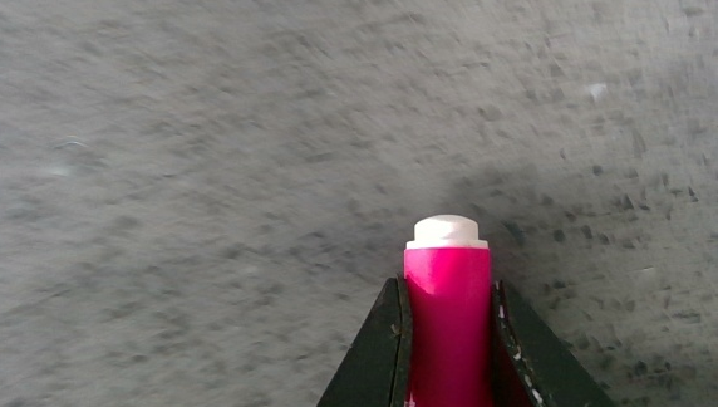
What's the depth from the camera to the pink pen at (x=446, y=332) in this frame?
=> approximately 9 centimetres
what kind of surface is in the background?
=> A grey speckled surface with darker flecks.
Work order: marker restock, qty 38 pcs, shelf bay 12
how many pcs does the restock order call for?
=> 38 pcs
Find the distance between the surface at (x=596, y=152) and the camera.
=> approximately 11 centimetres
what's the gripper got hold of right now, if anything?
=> It's holding a bright pink cylindrical object with a white end, between its dark fingers.
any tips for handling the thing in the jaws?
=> Grip the sides gently, keep it upright
